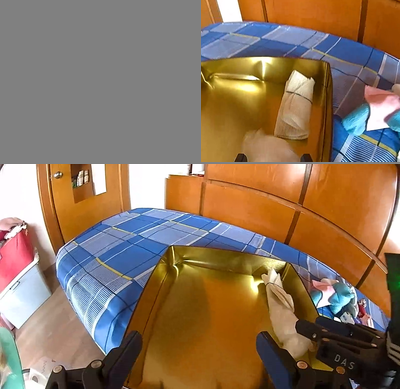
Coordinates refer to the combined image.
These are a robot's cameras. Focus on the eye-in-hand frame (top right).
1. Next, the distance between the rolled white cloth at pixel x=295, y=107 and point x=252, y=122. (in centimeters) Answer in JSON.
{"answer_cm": 7.1}
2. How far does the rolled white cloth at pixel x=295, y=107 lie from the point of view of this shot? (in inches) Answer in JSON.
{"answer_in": 7.7}
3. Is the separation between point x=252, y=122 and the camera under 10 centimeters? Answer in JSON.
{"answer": false}
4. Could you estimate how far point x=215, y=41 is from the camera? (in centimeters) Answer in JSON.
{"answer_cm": 48.5}
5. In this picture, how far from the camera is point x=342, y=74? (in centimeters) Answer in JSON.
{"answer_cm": 29.8}
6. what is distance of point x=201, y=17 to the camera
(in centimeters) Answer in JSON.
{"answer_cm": 138.7}
